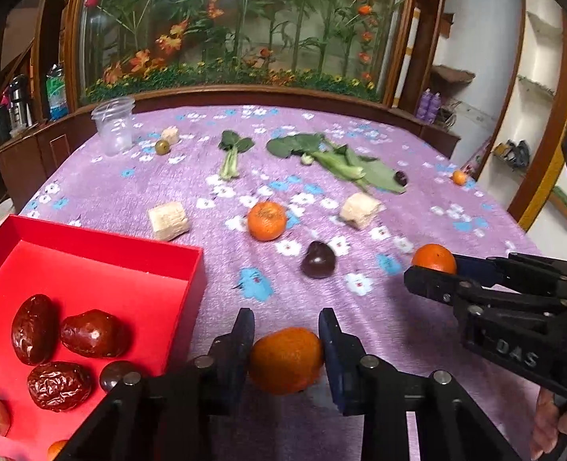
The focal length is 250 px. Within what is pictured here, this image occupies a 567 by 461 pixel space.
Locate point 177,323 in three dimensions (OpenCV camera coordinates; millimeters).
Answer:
(-52, 44, 104)

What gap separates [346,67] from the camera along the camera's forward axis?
1159 millimetres

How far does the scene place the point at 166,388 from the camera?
0.203 feet

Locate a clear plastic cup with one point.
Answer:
(114, 124)

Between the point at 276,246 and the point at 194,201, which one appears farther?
the point at 194,201

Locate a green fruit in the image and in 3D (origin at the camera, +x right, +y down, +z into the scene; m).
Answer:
(163, 146), at (-0.174, -0.125, 0.311)

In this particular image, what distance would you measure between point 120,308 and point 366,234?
22.0cm

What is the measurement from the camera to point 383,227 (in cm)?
24.0

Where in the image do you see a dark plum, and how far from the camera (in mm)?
(318,260), 169 mm

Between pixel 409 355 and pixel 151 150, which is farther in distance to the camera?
pixel 151 150

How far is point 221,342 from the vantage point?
0.289 ft

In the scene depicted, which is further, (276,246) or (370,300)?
(276,246)

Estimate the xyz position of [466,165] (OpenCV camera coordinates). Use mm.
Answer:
(1143, -441, 1181)

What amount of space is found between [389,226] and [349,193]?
6.5cm

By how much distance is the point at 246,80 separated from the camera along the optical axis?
1083mm

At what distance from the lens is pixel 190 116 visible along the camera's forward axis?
488 mm

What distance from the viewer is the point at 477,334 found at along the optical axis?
0.07 m

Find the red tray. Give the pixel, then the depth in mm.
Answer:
[101, 244], 141 mm

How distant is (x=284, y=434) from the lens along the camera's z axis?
0.09m

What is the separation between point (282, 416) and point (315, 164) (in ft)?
1.00

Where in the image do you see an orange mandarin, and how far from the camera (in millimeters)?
[287, 361], 88 millimeters

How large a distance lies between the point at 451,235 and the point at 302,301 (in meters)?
0.23

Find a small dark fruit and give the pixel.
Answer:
(401, 177)
